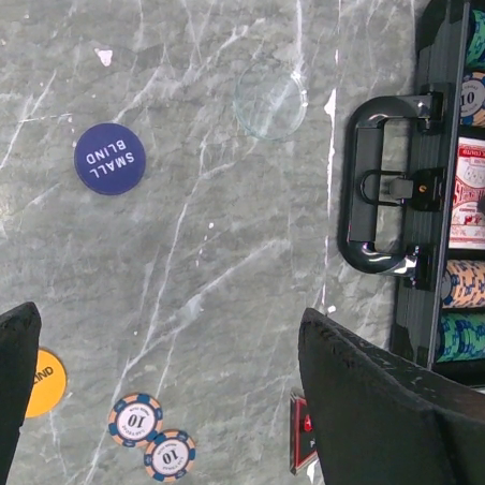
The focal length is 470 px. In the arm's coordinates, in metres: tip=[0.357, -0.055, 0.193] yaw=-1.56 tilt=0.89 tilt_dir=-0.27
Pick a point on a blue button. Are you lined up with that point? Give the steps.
Blue button: pixel (107, 149)
Spot straight below the gripper: (95, 272)
Offset right in the picture ≈ 0.008 m
Offset up in the picture ≈ 0.084 m
Picture right, in the arm's axes = (cos(yaw), sin(yaw)) = (cos(-1.56), sin(-1.56)) = (0.011, -1.000)
Picture up, in the arm's axes = (-sin(yaw), cos(yaw)) = (1.000, 0.011)
Move = offset right × picture right + offset up × picture up = 0.008 × (0.011, -1.000) + 0.084 × (1.000, 0.011) = (0.084, -0.007) m
New position = tip + move = (0.357, -0.055) + (0.084, -0.007) = (0.441, -0.062) m
Distance to move = √(0.084² + (-0.007)²) = 0.084 m
Lined up (within 0.02 m)? 0.084 ≥ 0.02, so no
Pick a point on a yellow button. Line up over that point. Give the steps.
Yellow button: pixel (47, 391)
Spot straight below the gripper: (95, 272)
Offset right in the picture ≈ -0.032 m
Offset up in the picture ≈ -0.081 m
Picture right, in the arm's axes = (cos(yaw), sin(yaw)) = (cos(-1.56), sin(-1.56)) = (0.011, -1.000)
Picture up, in the arm's axes = (-sin(yaw), cos(yaw)) = (1.000, 0.011)
Move = offset right × picture right + offset up × picture up = -0.032 × (0.011, -1.000) + (-0.081) × (1.000, 0.011) = (-0.081, 0.031) m
New position = tip + move = (0.357, -0.055) + (-0.081, 0.031) = (0.276, -0.024) m
Distance to move = √((-0.081)² + 0.031²) = 0.087 m
Lined up already (within 0.02 m)? 0.087 ≥ 0.02, so no
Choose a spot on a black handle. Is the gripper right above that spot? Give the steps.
Black handle: pixel (417, 106)
Spot straight below the gripper: (95, 272)
Offset right in the picture ≈ 0.232 m
Offset up in the picture ≈ 0.125 m
Picture right, in the arm's axes = (cos(yaw), sin(yaw)) = (cos(-1.56), sin(-1.56)) = (0.011, -1.000)
Picture up, in the arm's axes = (-sin(yaw), cos(yaw)) = (1.000, 0.011)
Move = offset right × picture right + offset up × picture up = 0.232 × (0.011, -1.000) + 0.125 × (1.000, 0.011) = (0.128, -0.231) m
New position = tip + move = (0.357, -0.055) + (0.128, -0.231) = (0.485, -0.286) m
Distance to move = √(0.128² + (-0.231)²) = 0.264 m
Lined up (within 0.02 m)? 0.264 ≥ 0.02, so no
